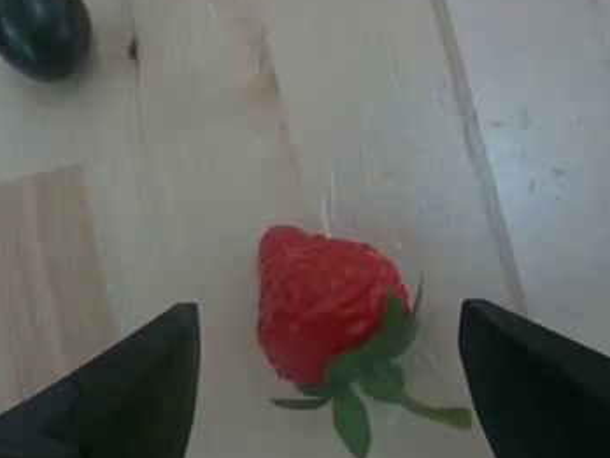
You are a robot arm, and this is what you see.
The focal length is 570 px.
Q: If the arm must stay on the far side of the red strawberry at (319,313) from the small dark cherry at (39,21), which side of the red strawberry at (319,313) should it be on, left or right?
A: right
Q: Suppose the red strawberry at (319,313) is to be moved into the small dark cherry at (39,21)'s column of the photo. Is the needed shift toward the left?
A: yes
